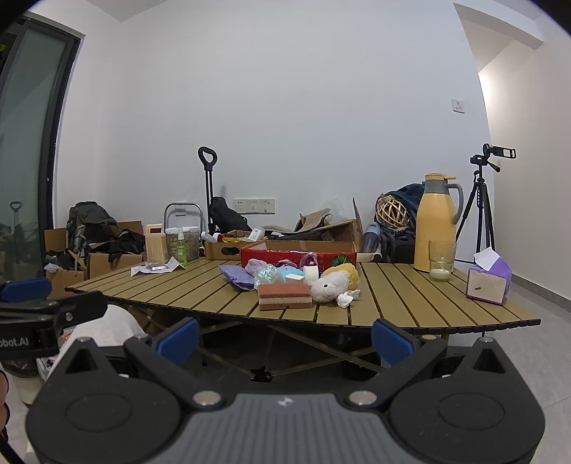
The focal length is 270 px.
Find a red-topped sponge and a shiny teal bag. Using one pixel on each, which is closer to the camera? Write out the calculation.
Red-topped sponge: at (284, 296), depth ≈ 48.8 cm
Shiny teal bag: at (268, 276), depth ≈ 56.1 cm
Compare the depths: 48.8 < 56.1
Answer: red-topped sponge
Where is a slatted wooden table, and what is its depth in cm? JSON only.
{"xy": [410, 296], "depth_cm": 53.6}
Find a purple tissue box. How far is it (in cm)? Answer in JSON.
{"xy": [489, 282], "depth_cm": 44.6}
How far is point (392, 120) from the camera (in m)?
1.283
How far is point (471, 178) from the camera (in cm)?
124.5
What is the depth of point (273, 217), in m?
1.512
